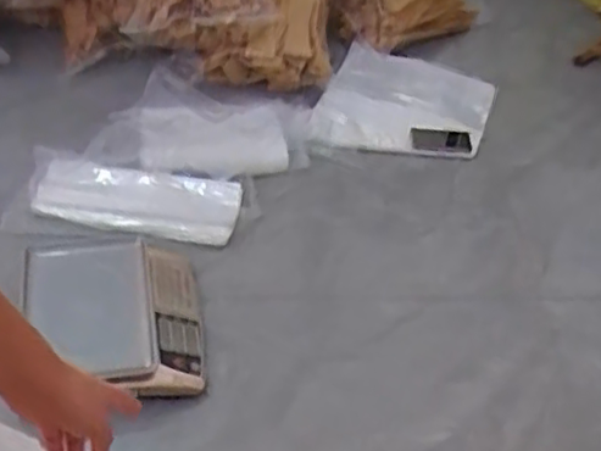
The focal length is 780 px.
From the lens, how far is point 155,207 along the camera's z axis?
5.704ft

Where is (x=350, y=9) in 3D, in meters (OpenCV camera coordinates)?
(0.150, -0.648, 2.320)

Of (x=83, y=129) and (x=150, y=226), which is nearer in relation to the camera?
(x=150, y=226)

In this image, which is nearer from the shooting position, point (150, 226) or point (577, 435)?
point (577, 435)

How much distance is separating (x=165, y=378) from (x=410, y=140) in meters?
0.881

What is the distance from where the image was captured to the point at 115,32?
1.955 meters

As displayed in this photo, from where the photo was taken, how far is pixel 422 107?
195.7 cm

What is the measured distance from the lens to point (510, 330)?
156.8 cm

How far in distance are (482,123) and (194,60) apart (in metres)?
0.757

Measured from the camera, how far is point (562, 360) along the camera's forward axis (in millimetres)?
1536

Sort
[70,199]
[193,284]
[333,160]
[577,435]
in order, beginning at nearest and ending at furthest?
[577,435] → [193,284] → [70,199] → [333,160]

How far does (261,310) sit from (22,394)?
102.2 cm

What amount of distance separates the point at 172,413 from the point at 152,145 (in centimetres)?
66.5

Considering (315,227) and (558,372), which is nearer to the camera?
(558,372)

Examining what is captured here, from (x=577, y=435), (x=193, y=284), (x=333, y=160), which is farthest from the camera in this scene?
(x=333, y=160)

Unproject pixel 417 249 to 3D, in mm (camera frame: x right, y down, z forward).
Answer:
(258, 52, 1702)

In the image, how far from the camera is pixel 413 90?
201.2 cm

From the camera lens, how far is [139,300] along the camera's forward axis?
1523 mm

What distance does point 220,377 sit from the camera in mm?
1500

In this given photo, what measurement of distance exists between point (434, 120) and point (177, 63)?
69.6cm

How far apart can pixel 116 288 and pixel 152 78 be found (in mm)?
717

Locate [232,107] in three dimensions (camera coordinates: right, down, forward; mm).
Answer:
(-171, -295, 1953)

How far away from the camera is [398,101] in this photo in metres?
2.006
